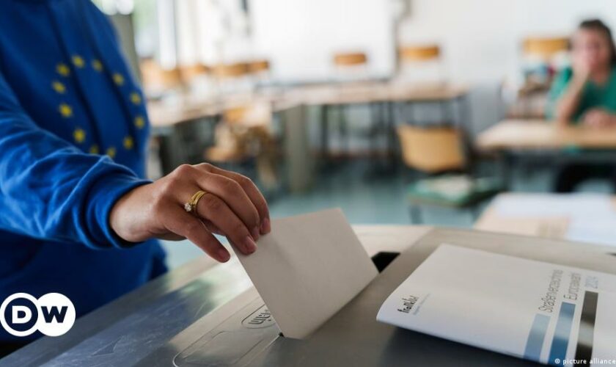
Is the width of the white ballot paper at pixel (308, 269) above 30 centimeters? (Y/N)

N

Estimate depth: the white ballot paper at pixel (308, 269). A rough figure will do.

Around 106 centimeters

